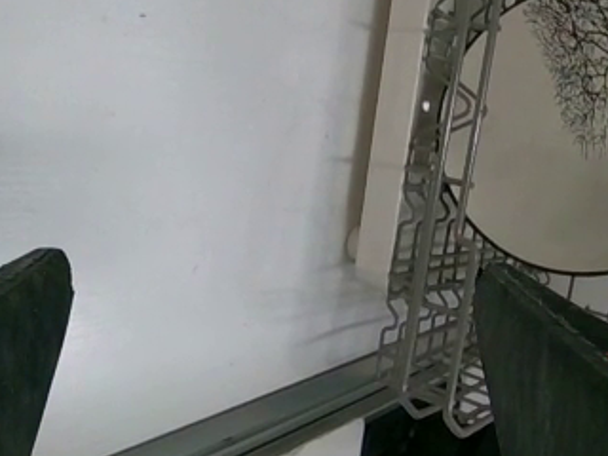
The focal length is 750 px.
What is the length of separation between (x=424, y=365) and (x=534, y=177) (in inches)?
7.45

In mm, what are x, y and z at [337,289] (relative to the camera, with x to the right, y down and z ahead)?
(27, 50, 616)

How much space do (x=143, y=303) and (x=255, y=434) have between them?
0.18 meters

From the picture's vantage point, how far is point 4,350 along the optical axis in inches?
4.70

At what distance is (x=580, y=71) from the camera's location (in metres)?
0.55

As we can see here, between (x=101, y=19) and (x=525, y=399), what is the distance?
324 millimetres

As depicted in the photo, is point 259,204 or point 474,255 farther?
point 474,255

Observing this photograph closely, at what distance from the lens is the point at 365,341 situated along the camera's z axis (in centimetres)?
67.2

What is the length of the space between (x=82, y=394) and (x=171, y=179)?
0.434 ft

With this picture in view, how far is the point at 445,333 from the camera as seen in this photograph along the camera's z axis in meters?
0.67

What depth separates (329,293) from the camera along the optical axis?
0.61 meters

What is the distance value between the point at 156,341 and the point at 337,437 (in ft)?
0.83

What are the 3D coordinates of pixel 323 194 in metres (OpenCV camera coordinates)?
(0.015, -0.026, 0.571)

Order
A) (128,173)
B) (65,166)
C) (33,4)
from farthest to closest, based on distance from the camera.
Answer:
(128,173), (65,166), (33,4)

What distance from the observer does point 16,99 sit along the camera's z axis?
13.77 inches

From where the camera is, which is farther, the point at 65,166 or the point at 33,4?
the point at 65,166

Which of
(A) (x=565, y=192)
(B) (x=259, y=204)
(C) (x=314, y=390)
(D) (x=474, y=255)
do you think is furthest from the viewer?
(D) (x=474, y=255)

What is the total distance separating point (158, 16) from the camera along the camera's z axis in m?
0.41

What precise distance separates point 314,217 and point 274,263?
5.2cm

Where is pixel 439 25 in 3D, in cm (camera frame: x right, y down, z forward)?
(10.3, -15.3, 55.9)

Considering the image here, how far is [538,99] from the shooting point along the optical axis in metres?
0.56

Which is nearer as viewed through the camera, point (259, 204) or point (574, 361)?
point (574, 361)

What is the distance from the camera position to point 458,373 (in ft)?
2.03
